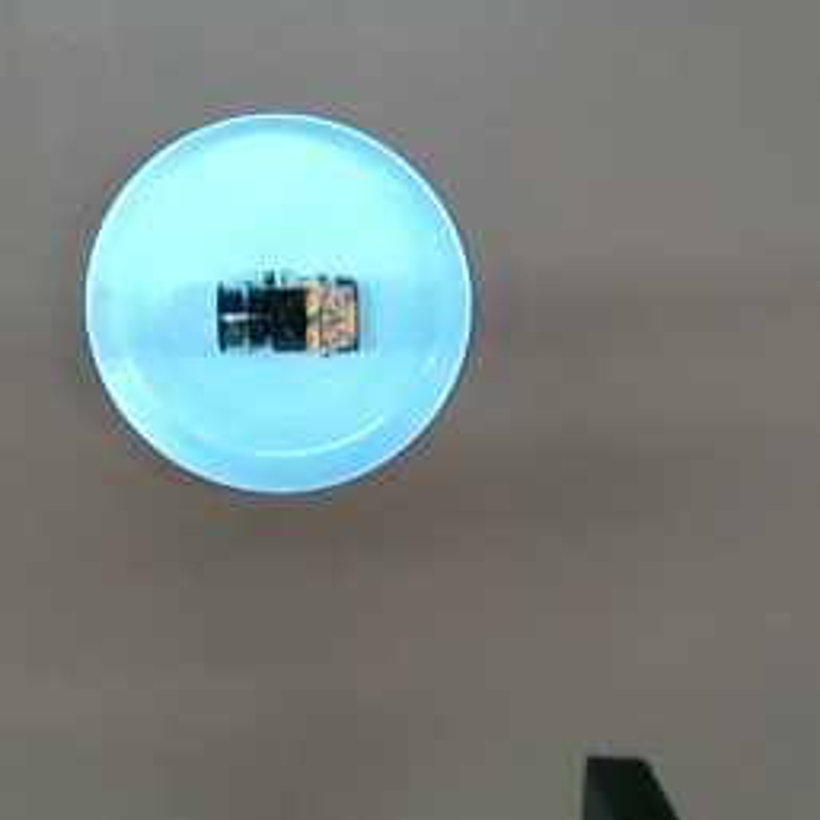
**Tell me how wide the white plate at [260, 196] is. In m, please.**
0.18 meters

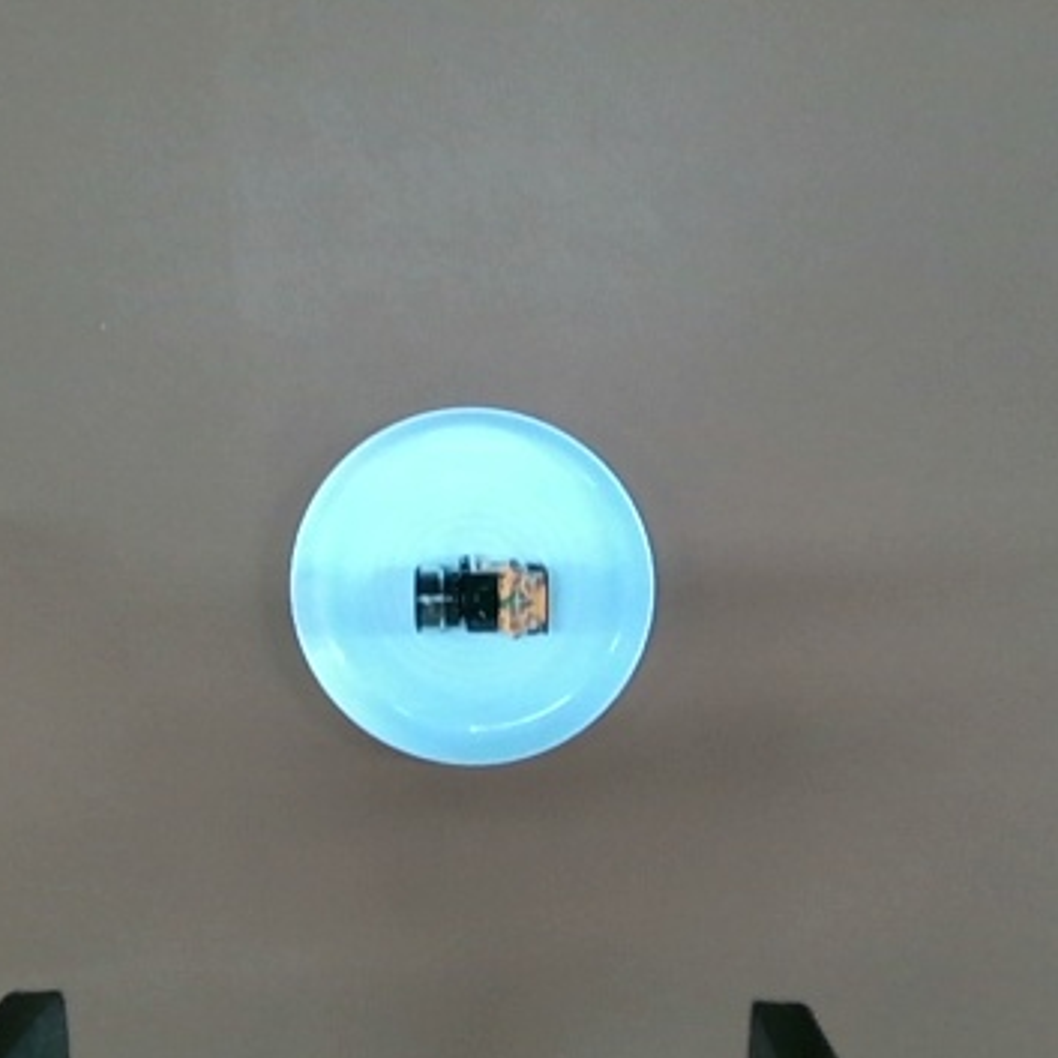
**Tell me how wide the blue plate at [451, 484] is. In m, please.**
0.18 meters

